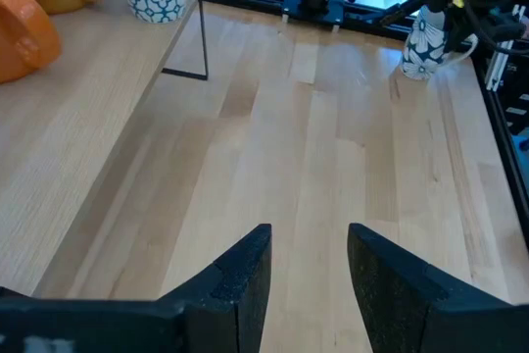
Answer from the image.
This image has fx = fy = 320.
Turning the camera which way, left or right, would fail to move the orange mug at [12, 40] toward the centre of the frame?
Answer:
right
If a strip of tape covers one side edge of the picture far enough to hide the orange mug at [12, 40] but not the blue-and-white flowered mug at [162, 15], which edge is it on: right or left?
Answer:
left
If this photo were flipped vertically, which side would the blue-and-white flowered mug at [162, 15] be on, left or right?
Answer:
left
